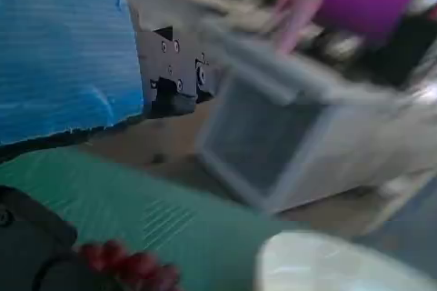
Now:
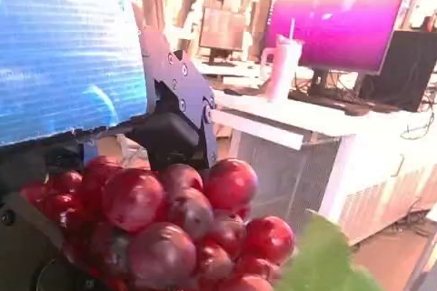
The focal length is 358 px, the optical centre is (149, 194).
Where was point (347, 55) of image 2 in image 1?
[362, 19]
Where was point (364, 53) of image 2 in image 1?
[376, 22]
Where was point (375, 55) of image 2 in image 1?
[385, 28]
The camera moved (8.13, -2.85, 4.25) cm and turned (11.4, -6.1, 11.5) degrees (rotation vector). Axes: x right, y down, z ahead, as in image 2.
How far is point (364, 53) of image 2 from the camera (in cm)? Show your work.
In image 1: (376, 22)
Lens distortion: small
Corrected for the turn = (376, 22) rotated by (-11.4, 6.1, -11.5) degrees = (378, 51)
Parallax in x = 378 - 364 = 14 px
Pixels from centre = 378 - 149 = 229 px
Depth = (focal length * move right - pixels from centre * move ahead) / parallax = (358 * 8.13 - 229 * 4.25) / 14 = (2910.54 - 973.25) / 14 = 1937.29 / 14 = 138.4 cm
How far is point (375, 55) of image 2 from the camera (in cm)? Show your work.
In image 1: (385, 28)
Lens distortion: small
Corrected for the turn = (385, 28) rotated by (-11.4, 6.1, -11.5) degrees = (389, 54)
Parallax in x = 389 - 375 = 14 px
Pixels from centre = 389 - 149 = 240 px
Depth = (focal length * move right - pixels from centre * move ahead) / parallax = (358 * 8.13 - 240 * 4.25) / 14 = (2910.54 - 1020) / 14 = 1890.54 / 14 = 135.0 cm
